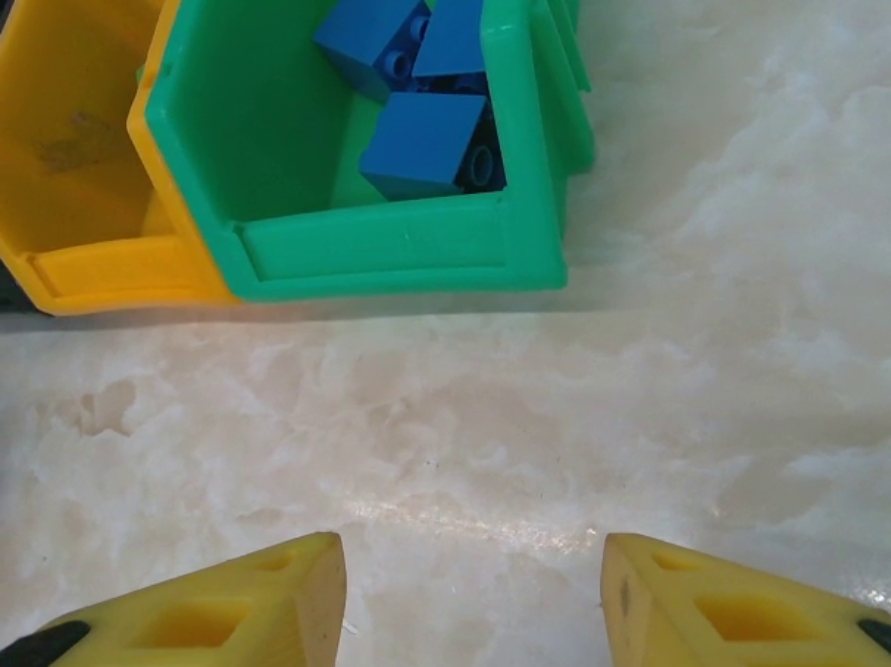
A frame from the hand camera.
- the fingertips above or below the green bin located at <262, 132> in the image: below
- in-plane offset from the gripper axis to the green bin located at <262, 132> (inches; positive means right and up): (-3, 2)
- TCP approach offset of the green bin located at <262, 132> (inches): 6
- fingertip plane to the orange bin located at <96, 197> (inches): 8
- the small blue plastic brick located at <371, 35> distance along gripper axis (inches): 7
